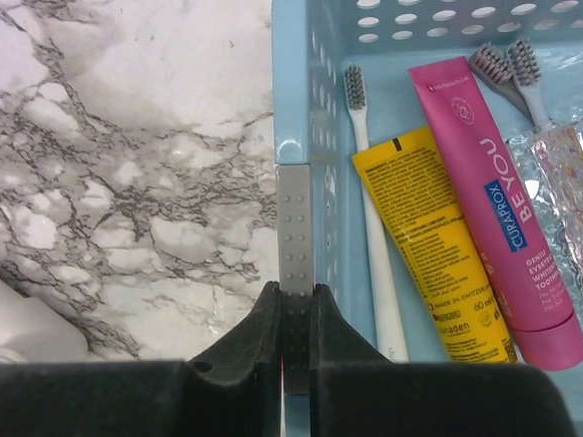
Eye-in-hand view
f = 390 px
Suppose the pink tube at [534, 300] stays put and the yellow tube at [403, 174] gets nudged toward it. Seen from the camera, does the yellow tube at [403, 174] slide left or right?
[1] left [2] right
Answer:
2
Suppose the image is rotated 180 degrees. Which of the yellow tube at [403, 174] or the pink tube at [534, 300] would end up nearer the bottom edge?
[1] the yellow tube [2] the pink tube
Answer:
1
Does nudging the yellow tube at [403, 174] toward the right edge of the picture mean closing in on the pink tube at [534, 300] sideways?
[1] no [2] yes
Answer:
2
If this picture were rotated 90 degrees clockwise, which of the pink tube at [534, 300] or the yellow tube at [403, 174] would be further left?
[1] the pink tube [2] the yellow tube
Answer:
1
